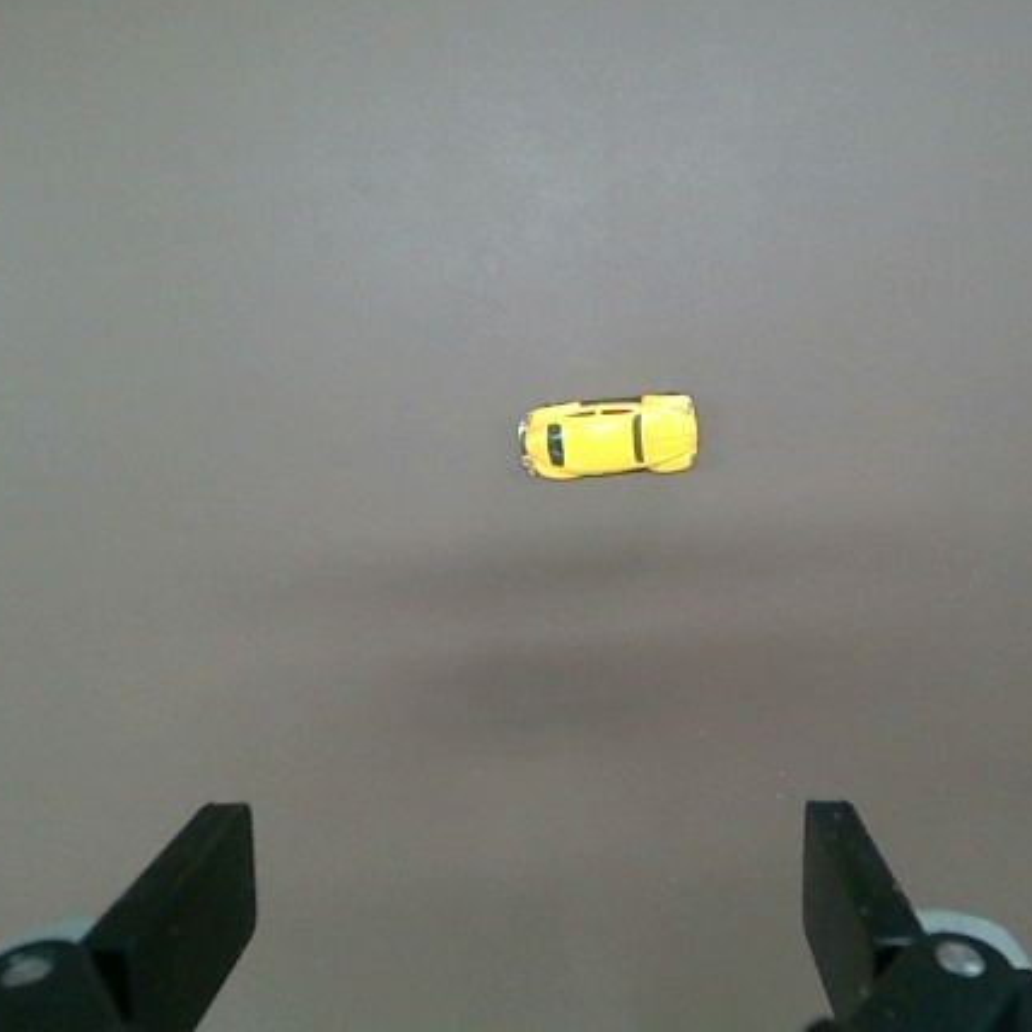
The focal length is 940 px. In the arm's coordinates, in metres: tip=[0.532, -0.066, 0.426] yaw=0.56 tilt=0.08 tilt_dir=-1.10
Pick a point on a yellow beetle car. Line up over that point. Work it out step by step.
Yellow beetle car: at (608, 435)
Going straight down, the gripper lands at: (578, 455)
Error right in the image ≈ 0.018 m
Error up in the image ≈ 0.011 m
Image right, in the arm's axes = (cos(yaw), sin(yaw)) = (cos(0.56), sin(0.56)) = (0.847, 0.531)
Image up, in the arm's axes = (-sin(yaw), cos(yaw)) = (-0.531, 0.847)
Move = error right × image right + error up × image up = 0.018 × (0.847, 0.531) + 0.011 × (-0.531, 0.847) = (0.009, 0.019) m
Goal = tip + move = (0.532, -0.066) + (0.009, 0.019) = (0.541, -0.047) m
Distance to move = √(0.009² + 0.019²) = 0.021 m
Already lined up (within 0.02 m)? 0.021 ≥ 0.02, so no
